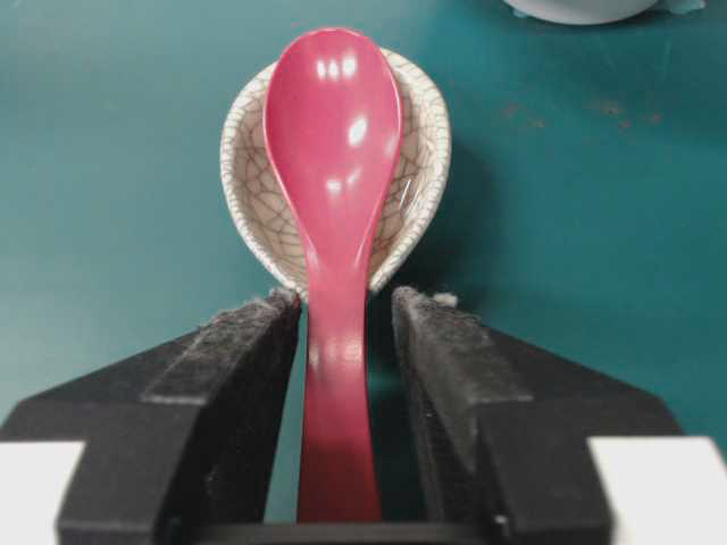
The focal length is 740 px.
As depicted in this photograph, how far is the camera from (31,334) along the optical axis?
221 millimetres

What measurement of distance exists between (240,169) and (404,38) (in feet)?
0.345

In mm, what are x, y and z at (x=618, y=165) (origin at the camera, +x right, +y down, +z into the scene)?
(85, -39, 242)

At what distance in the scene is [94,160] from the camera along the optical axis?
10.26 inches

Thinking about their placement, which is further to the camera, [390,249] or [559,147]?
[559,147]

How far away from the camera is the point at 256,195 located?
219 millimetres

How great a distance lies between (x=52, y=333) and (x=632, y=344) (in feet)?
0.552

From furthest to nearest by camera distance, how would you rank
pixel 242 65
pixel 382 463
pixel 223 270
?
pixel 242 65 → pixel 223 270 → pixel 382 463

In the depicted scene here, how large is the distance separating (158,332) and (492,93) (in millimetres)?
143

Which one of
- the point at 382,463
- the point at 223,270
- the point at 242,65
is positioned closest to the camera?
the point at 382,463

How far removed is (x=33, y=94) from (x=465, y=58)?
16.6 cm

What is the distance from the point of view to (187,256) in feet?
0.766

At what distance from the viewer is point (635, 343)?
20.5 centimetres

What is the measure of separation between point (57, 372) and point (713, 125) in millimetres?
224

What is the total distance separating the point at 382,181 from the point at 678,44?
145 mm

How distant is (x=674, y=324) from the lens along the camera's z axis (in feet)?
0.681

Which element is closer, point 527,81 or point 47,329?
point 47,329

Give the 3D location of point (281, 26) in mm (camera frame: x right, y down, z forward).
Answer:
(-31, -103, 294)

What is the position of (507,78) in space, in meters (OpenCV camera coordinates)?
(0.054, -0.074, 0.268)

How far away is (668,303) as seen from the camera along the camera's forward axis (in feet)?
0.694

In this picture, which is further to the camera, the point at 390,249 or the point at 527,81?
the point at 527,81

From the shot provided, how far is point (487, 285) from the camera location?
220 millimetres

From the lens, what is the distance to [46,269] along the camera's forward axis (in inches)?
9.24
